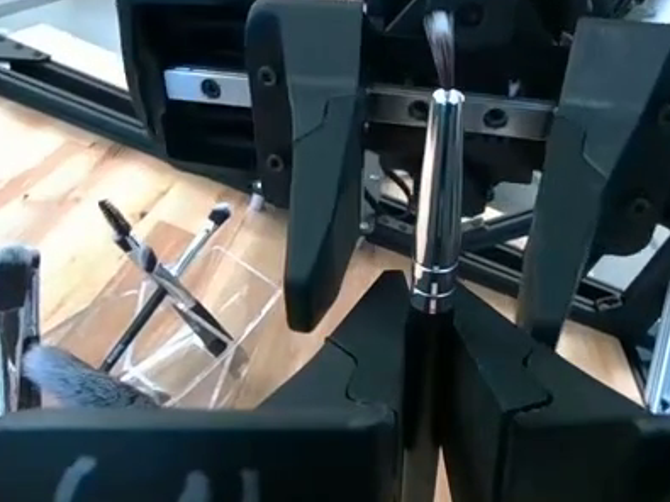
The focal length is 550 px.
If this photo were flipped left-to-right, on which side would the silver ferrule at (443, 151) appear, left or right? -> left
Should the operator aim the camera further left or right to push the silver ferrule out of the frame sooner? -> left
